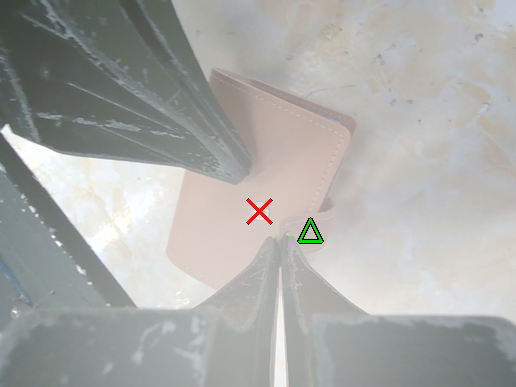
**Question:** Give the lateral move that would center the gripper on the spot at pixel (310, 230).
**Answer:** 0.5 inches right

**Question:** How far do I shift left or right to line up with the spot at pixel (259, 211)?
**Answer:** 0.4 inches left

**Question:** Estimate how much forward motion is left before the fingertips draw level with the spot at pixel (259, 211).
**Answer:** 0.9 inches

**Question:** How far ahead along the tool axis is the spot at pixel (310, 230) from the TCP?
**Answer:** 0.4 inches

